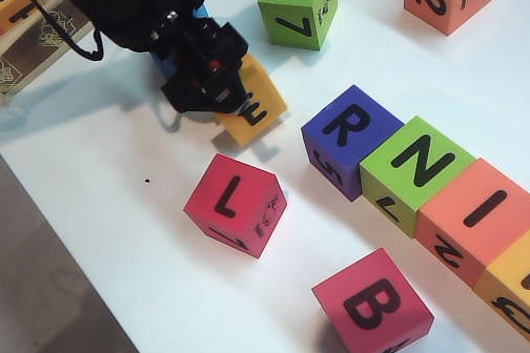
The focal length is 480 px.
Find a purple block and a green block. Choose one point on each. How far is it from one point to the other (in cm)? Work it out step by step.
Purple block: at (352, 126), depth ≈ 33.0 cm
Green block: at (418, 161), depth ≈ 30.7 cm
Gap in the image plane ≈ 4.5 cm
Depth gap = 33.0 - 30.7 = 2.3 cm
Straight-line distance = √(gap in the image plane² + depth gap²) = √(4.5² + 2.3²) = 5.1 cm
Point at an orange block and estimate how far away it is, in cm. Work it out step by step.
Location: (481, 213)
Edges: (438, 256), (513, 182)
Size in the image = √((513 - 438)² + (256 - 182)²) = 105 px
Physical size ≈ 6.3 cm
Distance = focal length × physical size / size in the image = 480 × 6.3 / 105 = 28.8 cm
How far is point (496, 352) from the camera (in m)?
0.299
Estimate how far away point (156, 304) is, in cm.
37.4
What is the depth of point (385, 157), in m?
0.314
